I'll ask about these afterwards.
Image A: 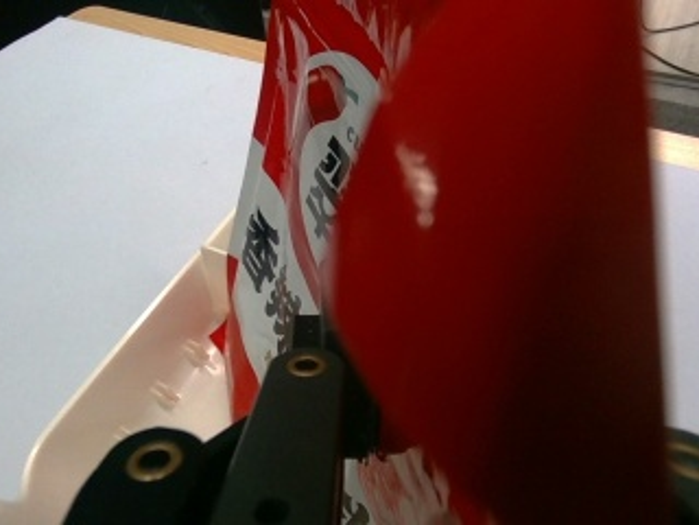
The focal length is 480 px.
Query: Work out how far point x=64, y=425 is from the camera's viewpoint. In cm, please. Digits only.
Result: 18
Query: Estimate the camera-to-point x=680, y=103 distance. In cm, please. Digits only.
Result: 131
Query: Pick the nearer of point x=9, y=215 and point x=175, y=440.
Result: point x=175, y=440
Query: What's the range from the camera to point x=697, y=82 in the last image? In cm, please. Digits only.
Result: 136
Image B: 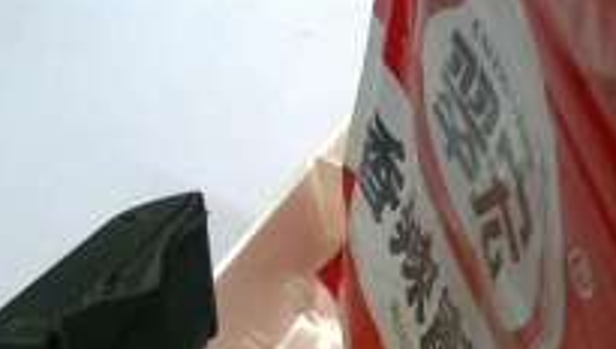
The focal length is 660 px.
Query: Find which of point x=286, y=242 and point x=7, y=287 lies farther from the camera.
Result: point x=7, y=287
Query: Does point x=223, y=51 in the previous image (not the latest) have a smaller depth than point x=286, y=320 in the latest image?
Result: Nope.
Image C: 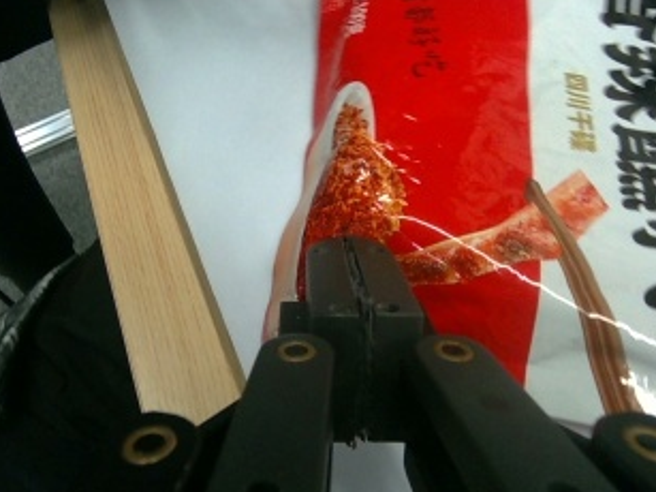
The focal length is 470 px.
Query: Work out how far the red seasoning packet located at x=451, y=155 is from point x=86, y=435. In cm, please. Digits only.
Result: 20
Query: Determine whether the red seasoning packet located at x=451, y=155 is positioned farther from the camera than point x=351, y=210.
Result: Yep.
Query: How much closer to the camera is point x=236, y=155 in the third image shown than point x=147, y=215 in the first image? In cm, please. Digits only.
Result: 18
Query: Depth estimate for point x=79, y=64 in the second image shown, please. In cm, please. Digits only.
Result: 40
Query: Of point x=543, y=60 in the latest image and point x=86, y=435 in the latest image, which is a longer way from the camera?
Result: point x=86, y=435 in the latest image
